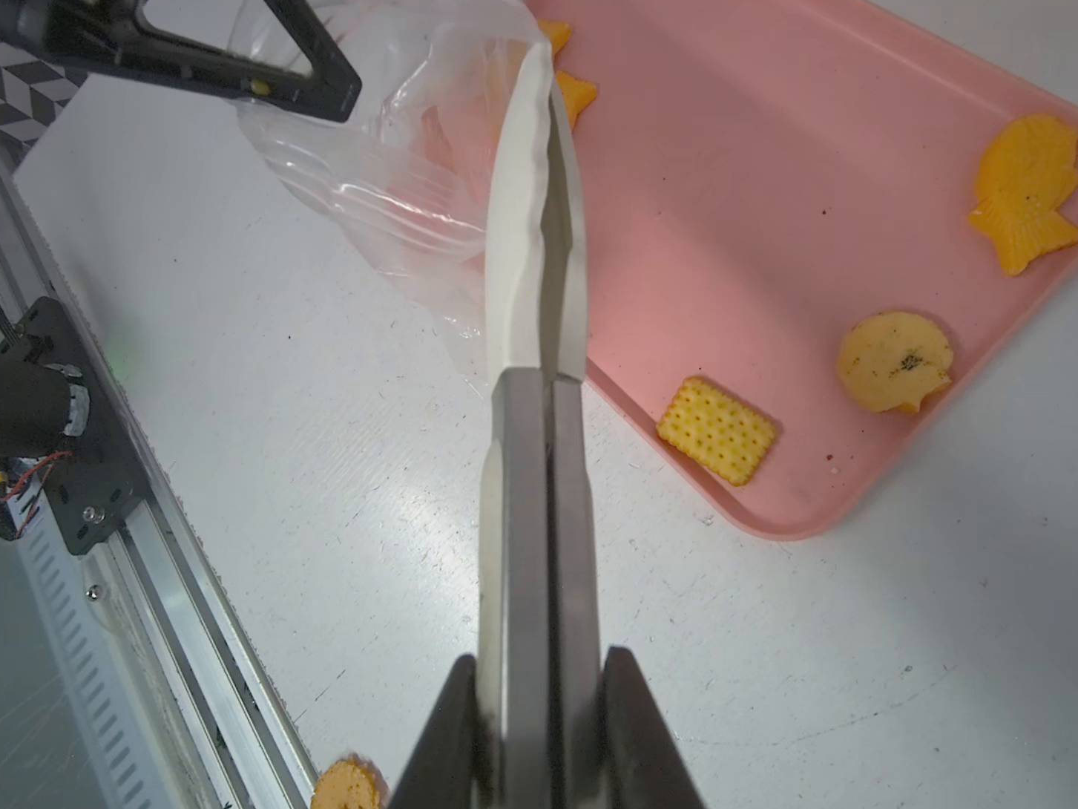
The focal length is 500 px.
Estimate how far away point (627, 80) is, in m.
0.290
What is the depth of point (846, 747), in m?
0.206
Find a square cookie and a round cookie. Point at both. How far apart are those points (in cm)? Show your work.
Square cookie: at (716, 430), depth ≈ 23.3 cm
Round cookie: at (895, 357), depth ≈ 21.7 cm
Difference across the image ≈ 7.7 cm
Depth difference = 23.3 - 21.7 = 1.6 cm
Straight-line distance = sqrt(difference across the image^2 + depth difference^2) = sqrt(7.7^2 + 1.6^2) = 7.9 cm
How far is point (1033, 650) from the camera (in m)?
0.196
